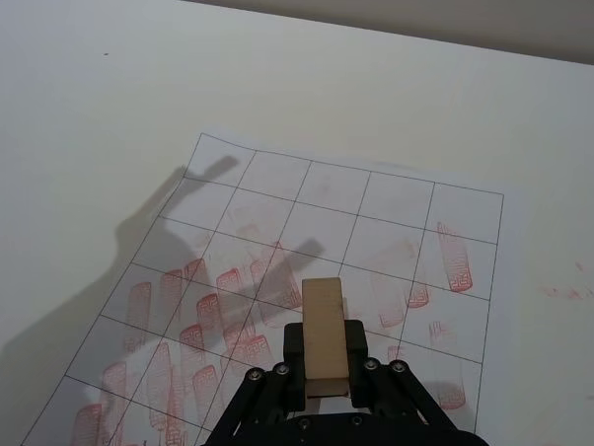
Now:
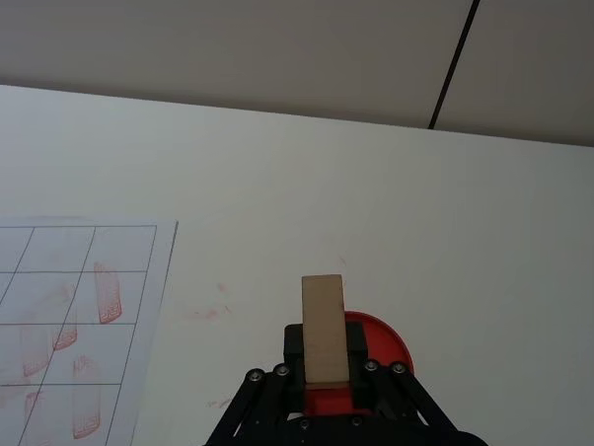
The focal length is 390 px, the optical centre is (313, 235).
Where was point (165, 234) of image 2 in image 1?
[513, 204]
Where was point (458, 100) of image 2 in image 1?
out of view
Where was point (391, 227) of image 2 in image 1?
out of view
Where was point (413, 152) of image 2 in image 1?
out of view
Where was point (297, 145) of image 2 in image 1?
out of view
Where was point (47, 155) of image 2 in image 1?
[375, 97]
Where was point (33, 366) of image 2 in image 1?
[387, 319]
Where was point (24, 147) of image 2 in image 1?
[351, 86]
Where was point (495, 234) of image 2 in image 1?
out of view
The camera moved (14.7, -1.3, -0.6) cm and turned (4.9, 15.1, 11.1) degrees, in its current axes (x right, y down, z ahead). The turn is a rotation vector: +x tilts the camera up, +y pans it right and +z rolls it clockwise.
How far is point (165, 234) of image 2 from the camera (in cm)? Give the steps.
Same point in image 1: (513, 204)
Lens distortion: small
Corrected for the turn = (513, 204) rotated by (-4.9, -15.1, -11.1) degrees = (391, 214)
Parallax in x = 391 - 165 = 226 px
Pixels from centre = 391 - 313 = 78 px
Depth = (focal length * move right - pixels from centre * move ahead) / parallax = (390 * 14.7 - 78 * (-0.6)) / 226 = (5733 - (-46.8)) / 226 = 5779.8 / 226 = 25.6 cm
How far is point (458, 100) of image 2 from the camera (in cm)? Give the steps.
Same point in image 1: out of view, so can't triangulate
Depth: about 30.1 cm
